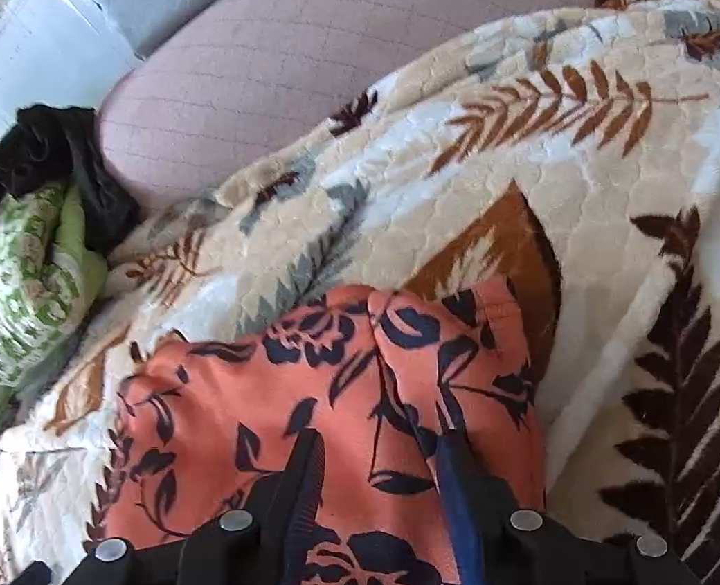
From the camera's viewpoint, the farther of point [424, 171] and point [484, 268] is point [424, 171].
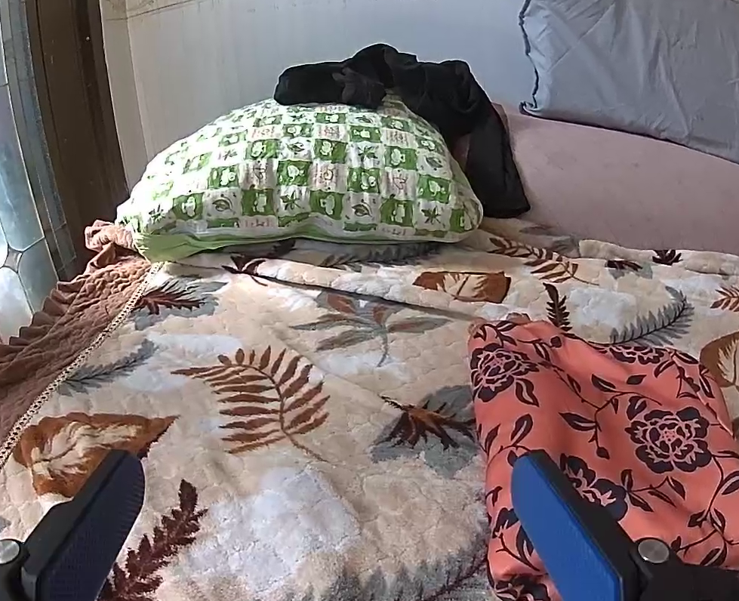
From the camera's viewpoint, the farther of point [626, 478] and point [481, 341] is point [481, 341].
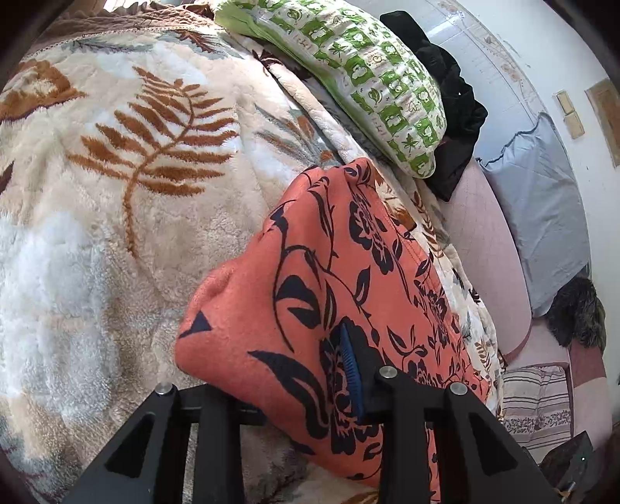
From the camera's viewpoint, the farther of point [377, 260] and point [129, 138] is point [377, 260].
